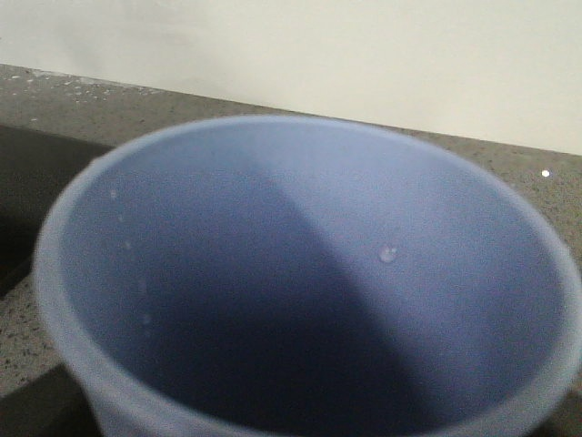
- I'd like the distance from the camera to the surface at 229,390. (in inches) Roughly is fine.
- About 5 in.
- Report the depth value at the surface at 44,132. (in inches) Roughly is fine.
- That's 13 in.
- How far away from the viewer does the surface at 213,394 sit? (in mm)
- It's about 112 mm away.
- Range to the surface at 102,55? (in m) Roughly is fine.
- The surface at 102,55 sits about 0.40 m away.
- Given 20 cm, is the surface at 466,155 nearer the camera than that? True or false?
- false
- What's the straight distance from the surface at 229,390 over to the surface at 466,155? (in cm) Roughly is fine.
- 24 cm
